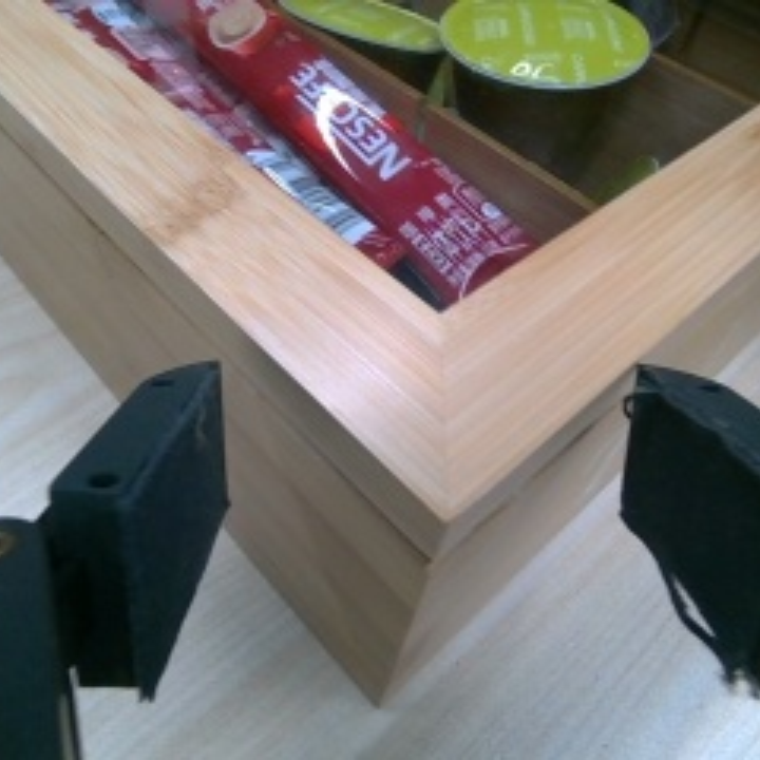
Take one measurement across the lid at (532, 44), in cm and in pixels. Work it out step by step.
True size ~ 5.1 cm
Edges: (444, 44), (647, 44)
Apparent size = 647 - 444 = 203 px
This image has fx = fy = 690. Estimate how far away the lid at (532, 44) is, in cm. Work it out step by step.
Distance = focal length * true size / apparent size = 690 * 5.1 / 203 = 17.3 cm
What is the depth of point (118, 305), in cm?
13.3
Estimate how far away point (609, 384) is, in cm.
9.4
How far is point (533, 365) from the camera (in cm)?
9.5
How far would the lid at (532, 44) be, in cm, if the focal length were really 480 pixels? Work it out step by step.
Distance = focal length * true size / apparent size = 480 * 5.1 / 203 = 12.1 cm
